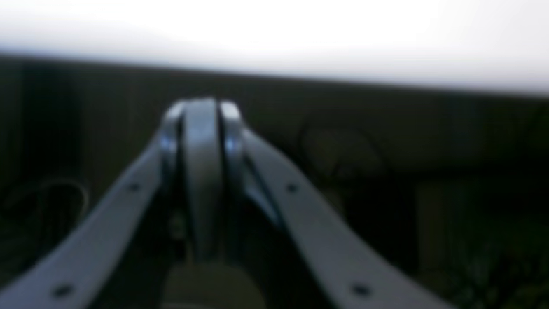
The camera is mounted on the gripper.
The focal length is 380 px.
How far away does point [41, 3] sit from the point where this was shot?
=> The camera is 14.0 cm from point [41, 3].
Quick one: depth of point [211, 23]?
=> Close to 16.4 cm.
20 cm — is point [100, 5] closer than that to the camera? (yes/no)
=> yes
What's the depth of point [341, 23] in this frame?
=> Point [341, 23] sits about 18.2 cm away.
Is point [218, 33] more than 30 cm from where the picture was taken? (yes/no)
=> no
